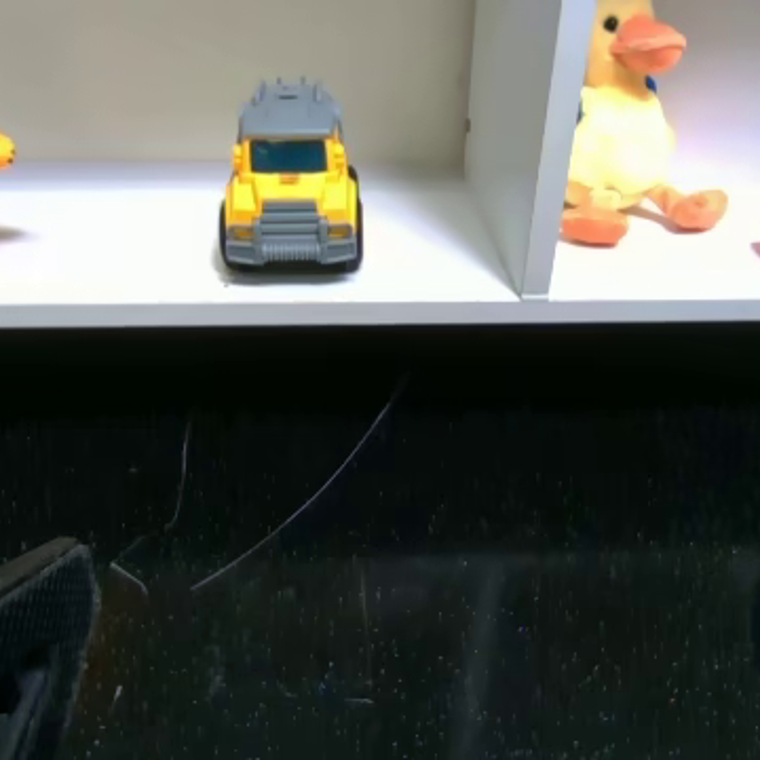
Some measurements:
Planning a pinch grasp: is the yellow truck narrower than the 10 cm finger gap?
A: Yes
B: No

A

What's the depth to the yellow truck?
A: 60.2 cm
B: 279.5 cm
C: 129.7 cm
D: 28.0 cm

D

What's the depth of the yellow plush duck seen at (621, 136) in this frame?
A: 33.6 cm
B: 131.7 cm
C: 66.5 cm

A

